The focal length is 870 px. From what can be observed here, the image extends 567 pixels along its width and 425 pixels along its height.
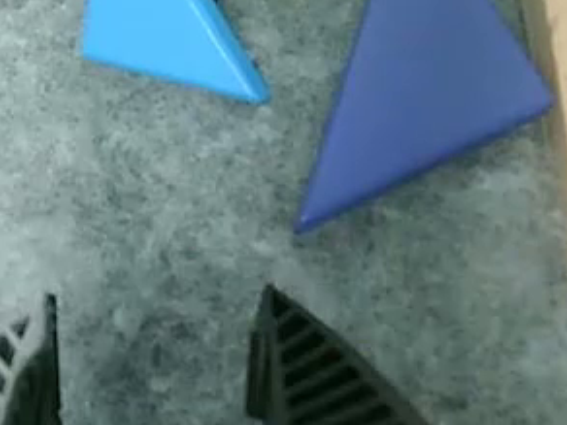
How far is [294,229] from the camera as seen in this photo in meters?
0.150

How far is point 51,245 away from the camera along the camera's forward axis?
150mm

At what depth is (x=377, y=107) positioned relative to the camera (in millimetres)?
153

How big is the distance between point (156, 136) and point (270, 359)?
0.055 m

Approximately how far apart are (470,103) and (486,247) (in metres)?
0.024

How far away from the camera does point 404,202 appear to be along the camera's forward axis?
157mm

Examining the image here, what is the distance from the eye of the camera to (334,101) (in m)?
0.153

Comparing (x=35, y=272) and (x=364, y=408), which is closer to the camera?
(x=364, y=408)

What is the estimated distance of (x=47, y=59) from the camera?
158 mm

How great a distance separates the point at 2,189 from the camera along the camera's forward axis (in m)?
0.152

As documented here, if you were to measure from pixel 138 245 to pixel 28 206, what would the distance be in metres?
0.021

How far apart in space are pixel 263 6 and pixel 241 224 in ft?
0.135

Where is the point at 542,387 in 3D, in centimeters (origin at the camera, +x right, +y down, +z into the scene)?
(4.2, 2.9, 15.2)

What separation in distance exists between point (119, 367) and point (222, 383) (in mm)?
17

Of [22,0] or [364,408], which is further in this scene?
[22,0]

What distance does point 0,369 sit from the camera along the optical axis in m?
0.108

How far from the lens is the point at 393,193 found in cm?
15.7

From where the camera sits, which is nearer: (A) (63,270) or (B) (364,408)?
(B) (364,408)

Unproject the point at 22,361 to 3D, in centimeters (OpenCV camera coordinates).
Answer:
(-3.4, 1.9, 11.0)

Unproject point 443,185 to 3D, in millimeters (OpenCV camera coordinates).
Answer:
(27, -5, 158)
